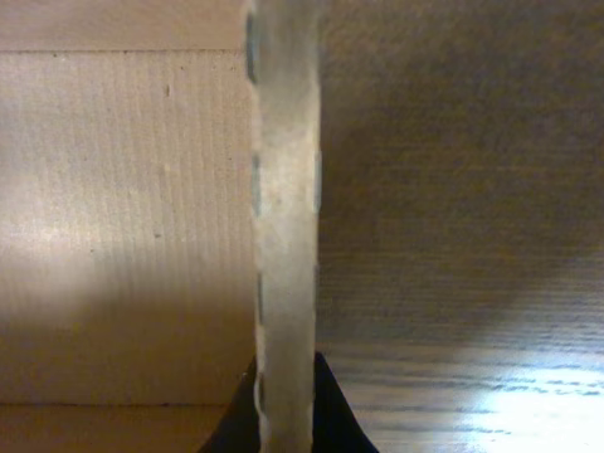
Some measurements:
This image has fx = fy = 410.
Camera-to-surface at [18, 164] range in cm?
14
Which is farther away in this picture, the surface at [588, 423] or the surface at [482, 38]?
surface at [588, 423]
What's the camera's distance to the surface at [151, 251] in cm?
15
